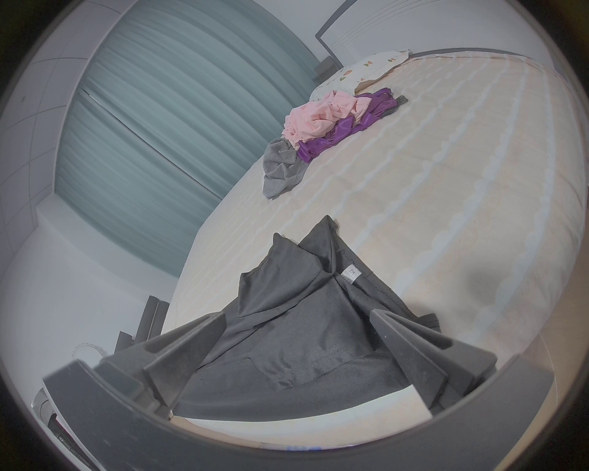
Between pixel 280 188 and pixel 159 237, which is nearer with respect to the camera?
pixel 280 188

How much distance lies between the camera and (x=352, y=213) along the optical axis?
22.5 centimetres

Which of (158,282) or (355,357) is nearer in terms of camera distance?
(355,357)

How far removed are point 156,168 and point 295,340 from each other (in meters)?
1.984

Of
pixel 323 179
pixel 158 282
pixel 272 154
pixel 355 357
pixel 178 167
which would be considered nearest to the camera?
pixel 355 357

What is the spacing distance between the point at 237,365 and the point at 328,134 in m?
0.553

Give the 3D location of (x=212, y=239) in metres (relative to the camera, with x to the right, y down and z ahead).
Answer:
(-0.427, 0.022, 0.769)

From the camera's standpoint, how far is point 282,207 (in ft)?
1.290

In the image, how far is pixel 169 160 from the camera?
1.250 meters

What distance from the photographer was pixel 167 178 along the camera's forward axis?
1.348 m

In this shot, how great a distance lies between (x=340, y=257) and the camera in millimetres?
197

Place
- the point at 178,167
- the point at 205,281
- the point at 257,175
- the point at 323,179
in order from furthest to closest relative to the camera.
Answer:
1. the point at 178,167
2. the point at 257,175
3. the point at 205,281
4. the point at 323,179

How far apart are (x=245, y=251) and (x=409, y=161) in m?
0.403

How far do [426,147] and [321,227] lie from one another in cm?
21.3

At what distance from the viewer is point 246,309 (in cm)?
25.6

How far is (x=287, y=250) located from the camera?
26.8cm

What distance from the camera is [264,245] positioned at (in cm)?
35.2

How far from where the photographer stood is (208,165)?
139.4 cm

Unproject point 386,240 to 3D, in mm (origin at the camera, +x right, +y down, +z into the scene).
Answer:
(106, 5, 167)

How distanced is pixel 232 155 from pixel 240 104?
0.491 metres

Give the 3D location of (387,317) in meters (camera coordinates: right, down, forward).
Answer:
(0.052, 0.045, 0.074)

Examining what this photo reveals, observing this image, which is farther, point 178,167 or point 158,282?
point 158,282

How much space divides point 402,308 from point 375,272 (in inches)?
1.93
